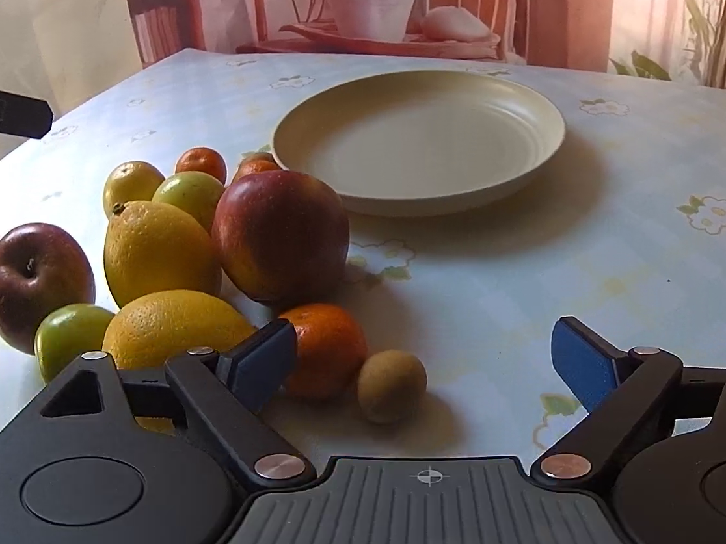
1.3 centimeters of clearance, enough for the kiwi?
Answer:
no
